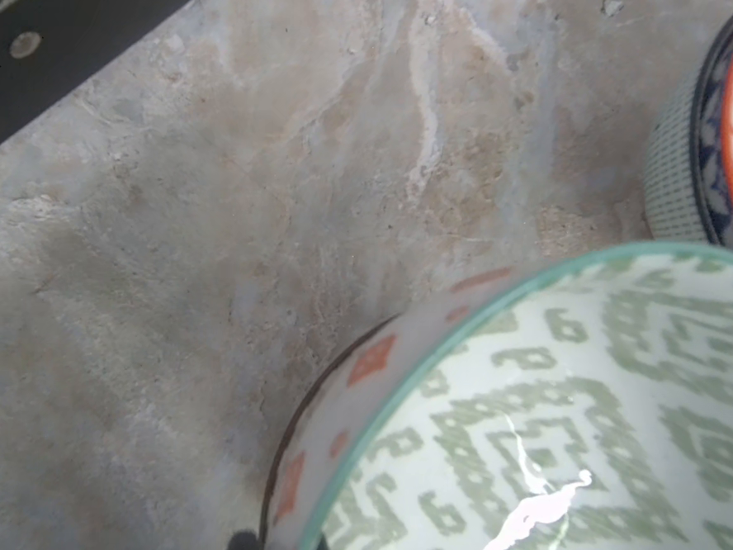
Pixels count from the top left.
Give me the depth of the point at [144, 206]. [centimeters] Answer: Approx. 18.4 centimeters.
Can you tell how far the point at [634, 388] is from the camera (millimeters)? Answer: Approx. 139 millimeters.
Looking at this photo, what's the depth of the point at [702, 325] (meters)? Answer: Approx. 0.116 meters.
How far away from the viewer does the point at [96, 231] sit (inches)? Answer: Approx. 7.1 inches.
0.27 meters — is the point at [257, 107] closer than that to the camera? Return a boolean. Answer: True
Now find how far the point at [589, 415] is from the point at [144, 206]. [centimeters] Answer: Approx. 14.6 centimeters.
